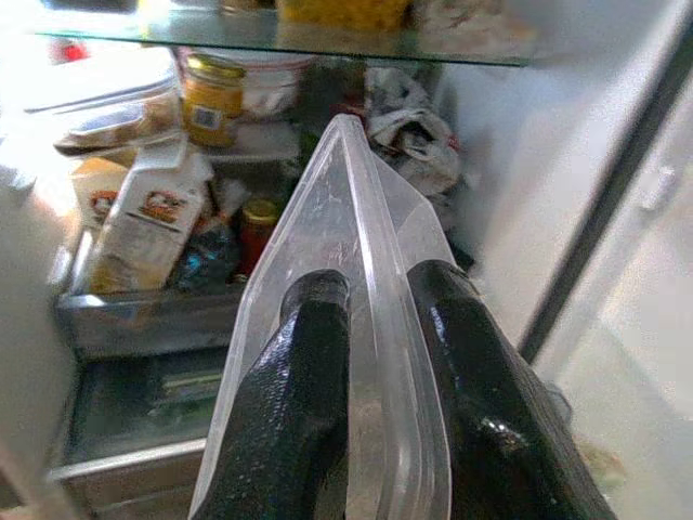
> Is point (216, 101) in excess of 0.8 metres from the lens? (Y/N)
N
> Which one's further back, point (612, 400) or point (554, 273)?
Point (554, 273)
> please estimate depth for point (285, 249)
Approximately 0.205 metres
> I'd like the distance from the camera to point (644, 122).
Approximately 0.341 metres
